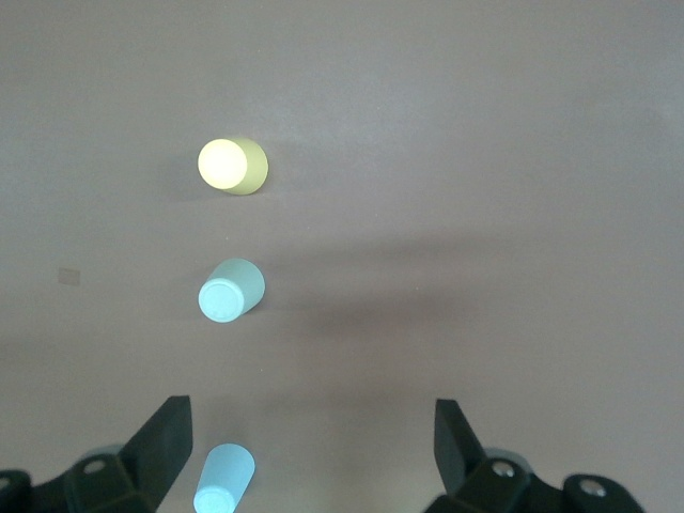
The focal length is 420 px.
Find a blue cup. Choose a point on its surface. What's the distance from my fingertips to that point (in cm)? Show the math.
Where the fingertips would meet: at (317, 408), depth ≈ 16.4 cm
Blue cup: at (229, 465), depth ≈ 59.8 cm
Forward = object depth − fingertip depth = 59.8 − 16.4 = 43.4 cm
Right of the fingertips ≈ -15.7 cm
Down from the fingertips ≈ 24.2 cm
Distance = √(forward² + right² + down²) = √(43.4² + (-15.7)² + 24.2²) = 52.1 cm
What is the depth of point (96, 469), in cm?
10.3
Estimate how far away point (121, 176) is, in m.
0.559
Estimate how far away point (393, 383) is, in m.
0.612
